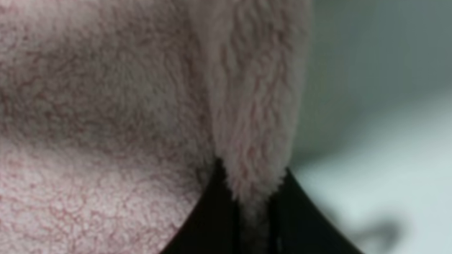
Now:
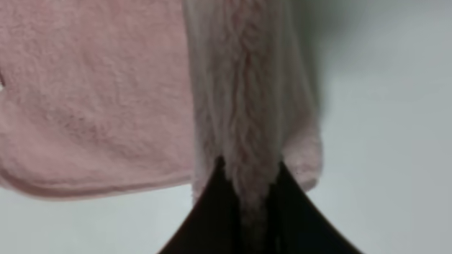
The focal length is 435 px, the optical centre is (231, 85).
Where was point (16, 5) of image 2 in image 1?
out of view
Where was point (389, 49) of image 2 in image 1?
out of view
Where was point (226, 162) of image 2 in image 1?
on the gripper
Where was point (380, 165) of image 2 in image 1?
out of view
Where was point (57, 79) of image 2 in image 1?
out of view
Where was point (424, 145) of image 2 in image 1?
out of view
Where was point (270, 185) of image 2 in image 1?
on the gripper
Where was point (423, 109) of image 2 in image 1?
out of view
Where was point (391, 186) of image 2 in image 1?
out of view
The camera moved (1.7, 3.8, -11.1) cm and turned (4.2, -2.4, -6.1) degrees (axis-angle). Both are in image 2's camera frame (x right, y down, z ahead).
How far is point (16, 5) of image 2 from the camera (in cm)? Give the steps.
Match in image 1: out of view, so can't triangulate
Depth by eye ≈ 22.2 cm
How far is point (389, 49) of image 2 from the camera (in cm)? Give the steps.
Match in image 1: out of view, so can't triangulate
Depth by eye ≈ 22.3 cm
